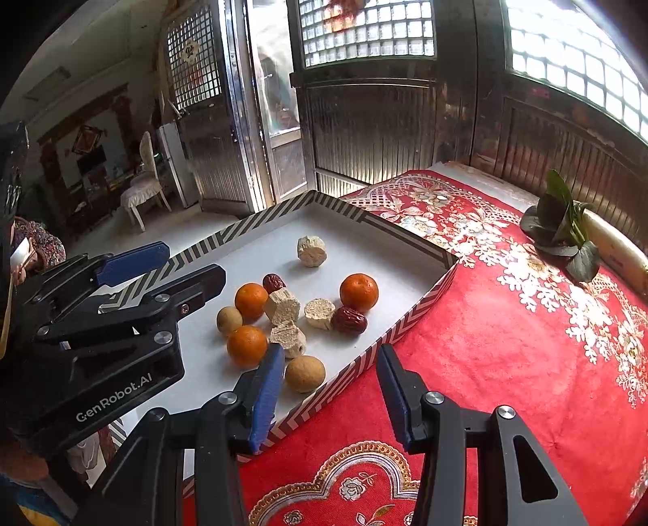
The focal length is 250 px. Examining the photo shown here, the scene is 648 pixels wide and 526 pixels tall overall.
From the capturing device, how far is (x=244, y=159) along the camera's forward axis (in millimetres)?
1630

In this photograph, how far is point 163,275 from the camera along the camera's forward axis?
0.246 meters

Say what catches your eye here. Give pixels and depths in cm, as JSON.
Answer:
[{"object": "tray", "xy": [410, 323], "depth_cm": 18.9}]

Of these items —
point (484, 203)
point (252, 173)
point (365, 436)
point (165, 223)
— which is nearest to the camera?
point (365, 436)

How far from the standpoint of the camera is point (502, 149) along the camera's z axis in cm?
44.1

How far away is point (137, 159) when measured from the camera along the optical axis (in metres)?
3.152

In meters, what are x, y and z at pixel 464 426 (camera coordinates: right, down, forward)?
(0.046, 0.046, 0.064)

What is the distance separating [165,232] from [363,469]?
8.324ft

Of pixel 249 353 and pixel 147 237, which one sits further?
pixel 147 237

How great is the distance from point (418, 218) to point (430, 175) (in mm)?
200

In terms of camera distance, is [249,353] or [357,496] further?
[249,353]

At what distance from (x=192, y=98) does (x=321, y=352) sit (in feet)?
7.258

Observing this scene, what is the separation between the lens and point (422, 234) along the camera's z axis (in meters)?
0.300

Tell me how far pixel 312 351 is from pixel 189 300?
0.377ft

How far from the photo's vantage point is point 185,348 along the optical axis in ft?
0.665

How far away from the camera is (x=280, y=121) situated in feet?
5.596

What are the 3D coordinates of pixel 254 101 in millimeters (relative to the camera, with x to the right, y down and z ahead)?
(-526, -1375, 1413)

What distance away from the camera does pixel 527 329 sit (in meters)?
0.186
